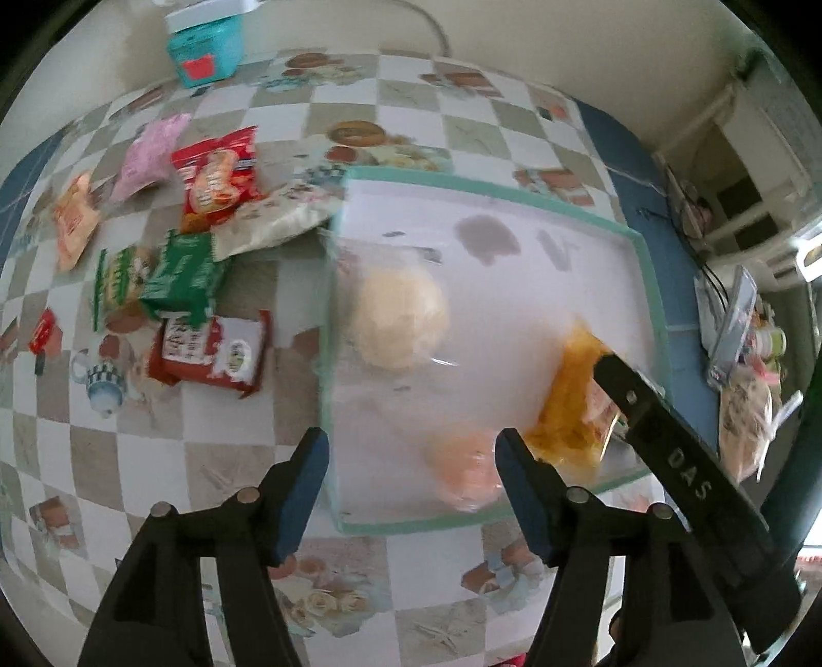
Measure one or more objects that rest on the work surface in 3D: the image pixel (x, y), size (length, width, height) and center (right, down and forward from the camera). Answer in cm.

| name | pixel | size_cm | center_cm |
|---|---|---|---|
| green snack package | [186, 279] | [7.0, 5.0, 4.9] | [-13.2, -3.8, 15.9] |
| red snack package | [218, 175] | [7.3, 6.4, 4.2] | [-13.8, -11.1, 17.9] |
| white snack package | [295, 208] | [7.8, 4.5, 4.0] | [-8.6, -6.9, 18.1] |

